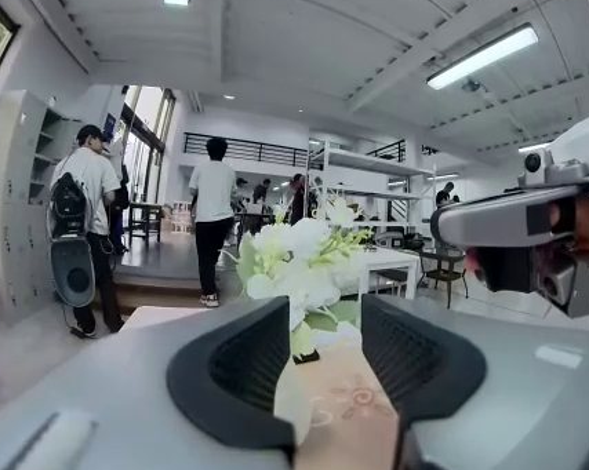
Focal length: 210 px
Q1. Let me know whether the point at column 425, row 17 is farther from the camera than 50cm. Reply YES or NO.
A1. YES.

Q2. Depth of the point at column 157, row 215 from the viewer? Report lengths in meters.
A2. Approximately 5.032m.

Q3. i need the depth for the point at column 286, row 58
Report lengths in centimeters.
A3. Its depth is about 194.3cm.

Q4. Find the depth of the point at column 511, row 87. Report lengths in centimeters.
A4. It's 143.0cm away.

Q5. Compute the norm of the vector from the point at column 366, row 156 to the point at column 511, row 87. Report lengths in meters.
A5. I get 2.350m.

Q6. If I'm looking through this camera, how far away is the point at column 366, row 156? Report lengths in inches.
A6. Its depth is about 94.4in.

